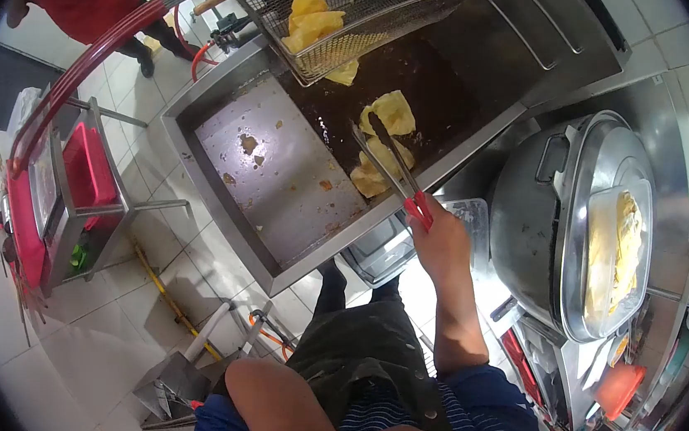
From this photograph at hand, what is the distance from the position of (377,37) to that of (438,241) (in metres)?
0.321

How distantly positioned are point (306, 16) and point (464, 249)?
1.200 feet

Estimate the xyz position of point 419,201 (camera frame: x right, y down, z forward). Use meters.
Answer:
(0.112, -0.021, 0.367)

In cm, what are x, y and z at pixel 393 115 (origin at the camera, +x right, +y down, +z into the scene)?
(10.4, -21.2, 51.0)

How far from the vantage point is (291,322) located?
1.384m

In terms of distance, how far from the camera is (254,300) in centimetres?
135.8

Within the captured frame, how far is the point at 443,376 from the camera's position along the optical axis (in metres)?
0.309

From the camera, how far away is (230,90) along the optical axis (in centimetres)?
42.2

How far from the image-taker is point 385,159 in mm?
503

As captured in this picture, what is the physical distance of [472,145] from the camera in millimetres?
392

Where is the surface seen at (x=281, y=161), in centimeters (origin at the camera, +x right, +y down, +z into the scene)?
(-11.8, -9.9, 45.9)

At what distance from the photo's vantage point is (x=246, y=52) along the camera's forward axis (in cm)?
36.0

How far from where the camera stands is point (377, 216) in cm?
39.2

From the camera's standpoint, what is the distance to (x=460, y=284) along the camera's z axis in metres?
0.279
